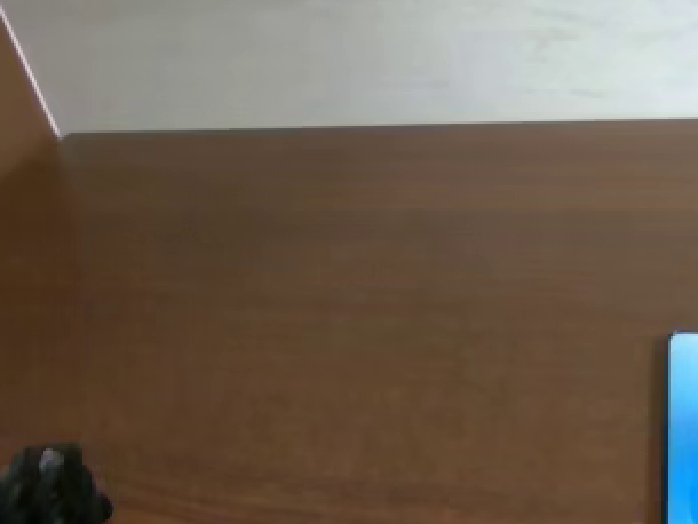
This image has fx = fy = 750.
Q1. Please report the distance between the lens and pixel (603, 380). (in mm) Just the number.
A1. 339

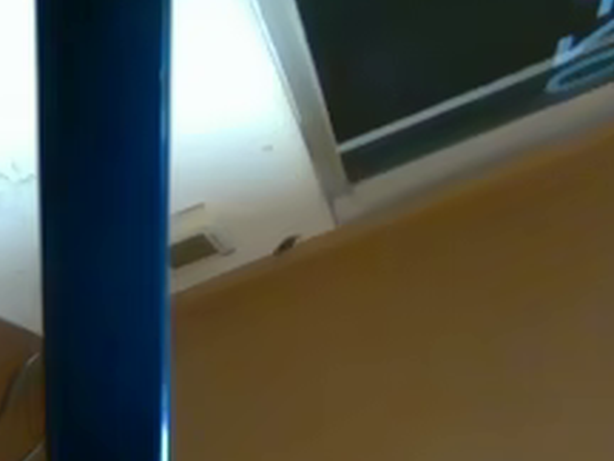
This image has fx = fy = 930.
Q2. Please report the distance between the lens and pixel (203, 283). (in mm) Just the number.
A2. 1039

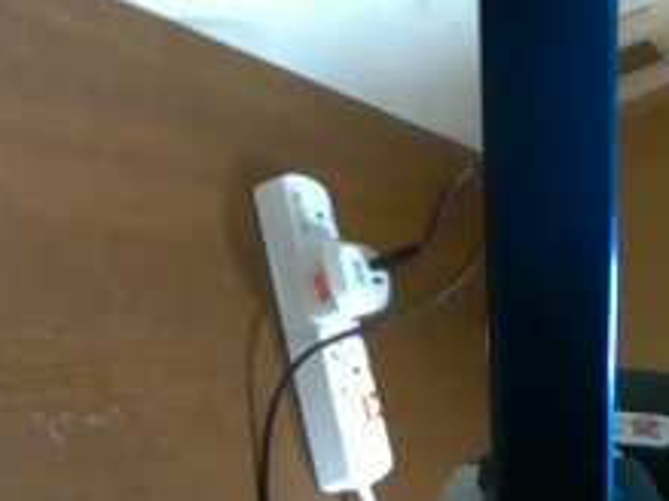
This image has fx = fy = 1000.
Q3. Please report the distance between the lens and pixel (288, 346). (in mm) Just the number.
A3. 658

